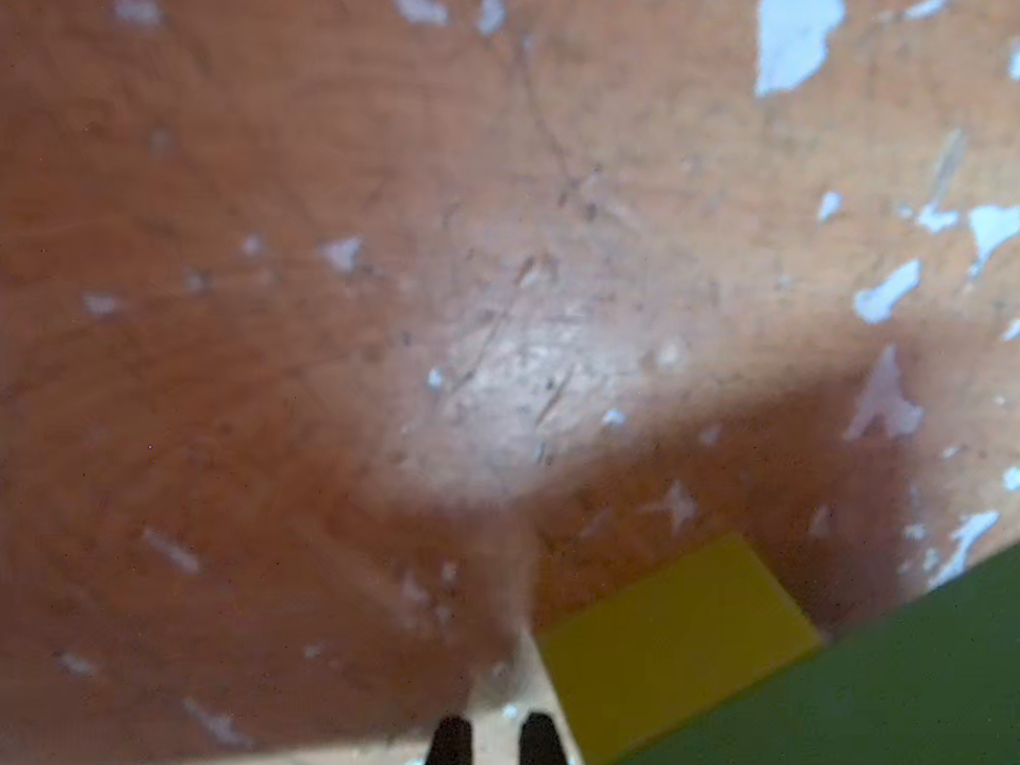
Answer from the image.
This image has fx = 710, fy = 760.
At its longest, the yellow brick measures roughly 33 mm.
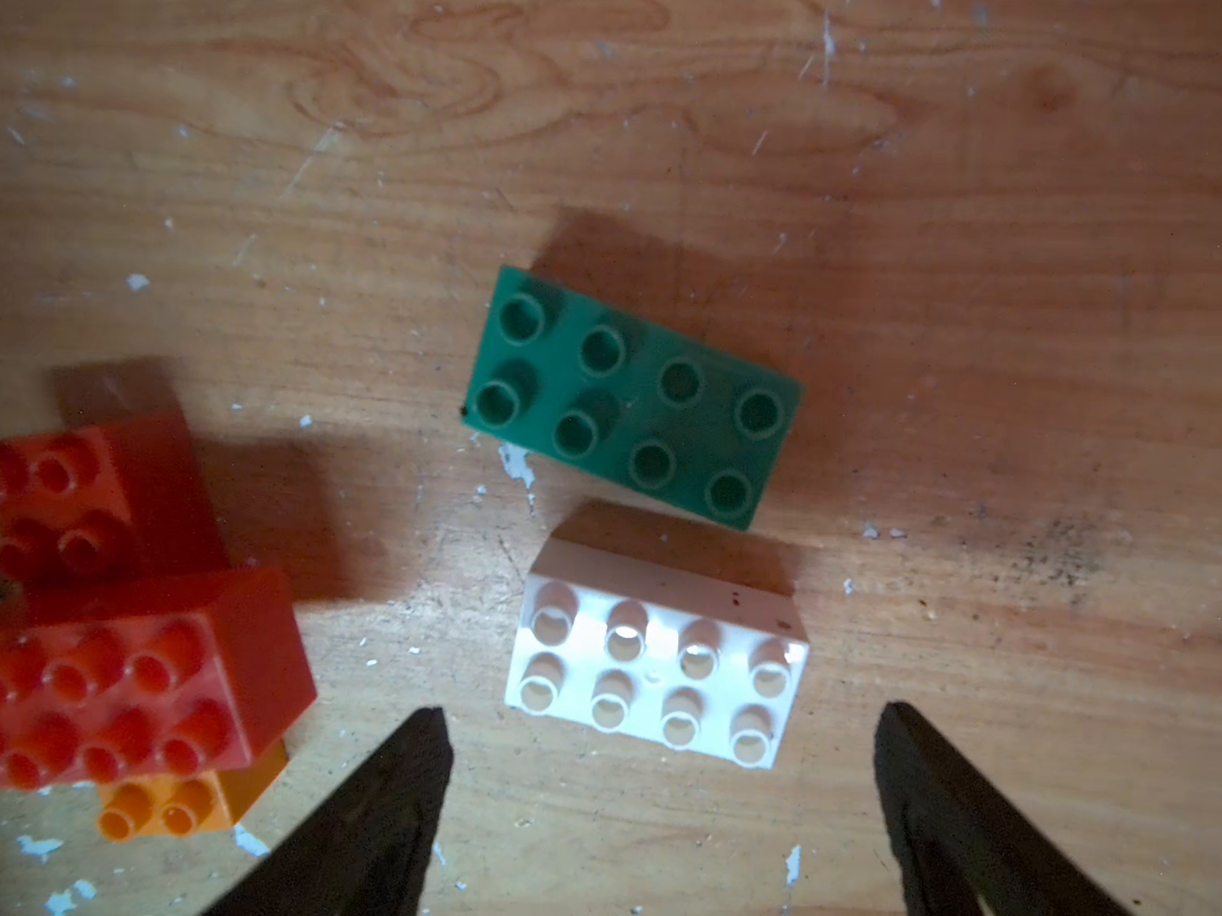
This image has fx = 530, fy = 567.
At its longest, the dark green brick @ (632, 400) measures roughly 64 mm.
